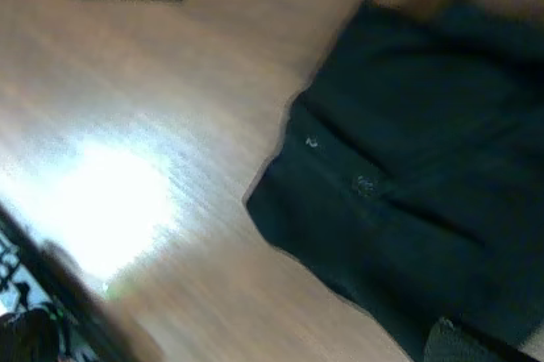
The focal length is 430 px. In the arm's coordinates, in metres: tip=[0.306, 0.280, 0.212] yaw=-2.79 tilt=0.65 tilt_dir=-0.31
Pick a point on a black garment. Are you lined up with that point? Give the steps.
Black garment: at (452, 194)
Going straight down, the gripper lands at: (387, 230)
Gap right in the picture ≈ 0.034 m
Gap up in the picture ≈ 0.023 m
Picture right, in the arm's axes = (cos(yaw), sin(yaw)) = (cos(-2.79), sin(-2.79)) = (-0.939, -0.344)
Picture up, in the arm's axes = (-sin(yaw), cos(yaw)) = (0.344, -0.939)
Move = gap right * picture right + gap up * picture up = 0.034 * (-0.939, -0.344) + 0.023 * (0.344, -0.939) = (-0.024, -0.033) m
Target = tip + move = (0.306, 0.280) + (-0.024, -0.033) = (0.282, 0.247) m
Length of the move = sqrt((-0.024)^2 + (-0.033)^2) = 0.041 m
Lined up (within 0.02 m)? 0.041 >= 0.02, so no
